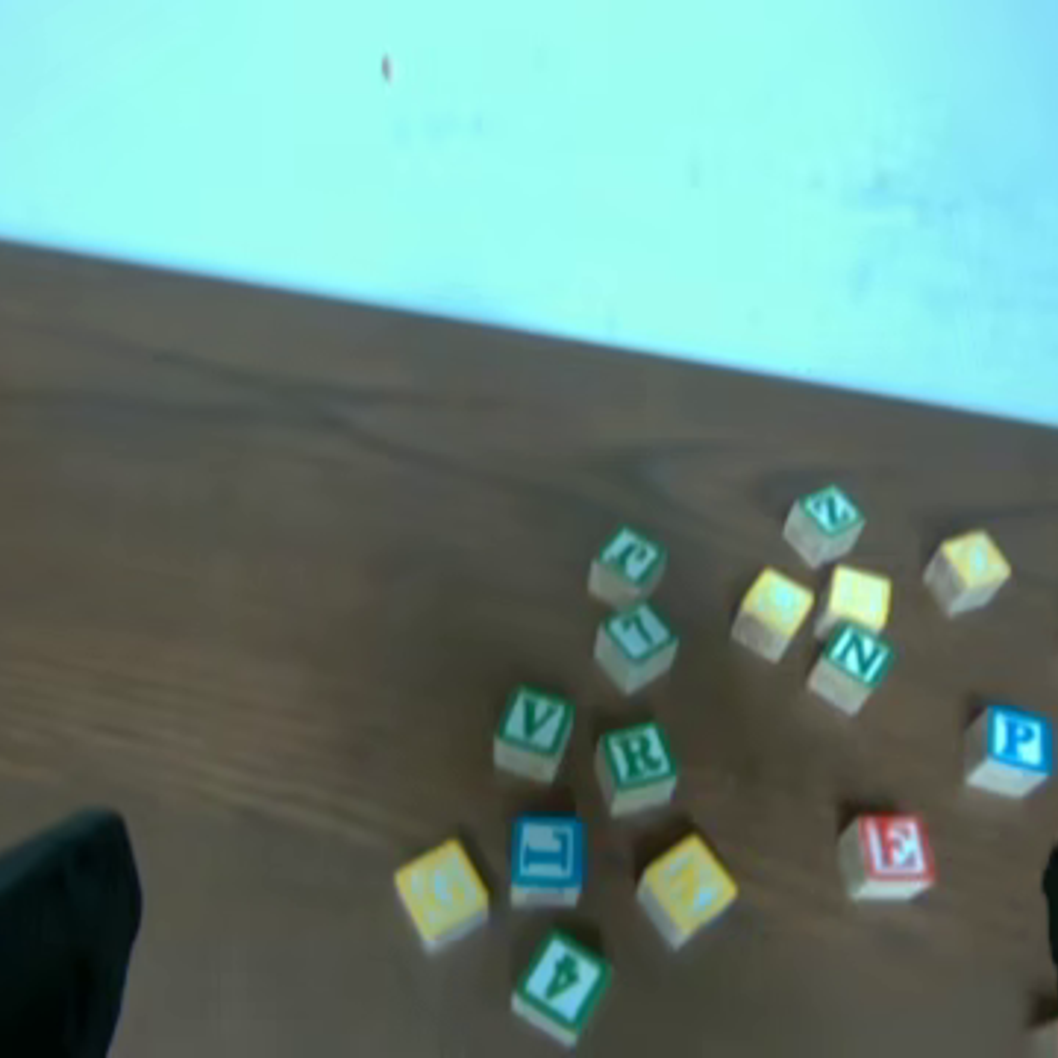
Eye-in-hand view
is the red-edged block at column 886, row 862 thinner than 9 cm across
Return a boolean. True
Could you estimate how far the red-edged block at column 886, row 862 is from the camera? About 42.0 cm from the camera.
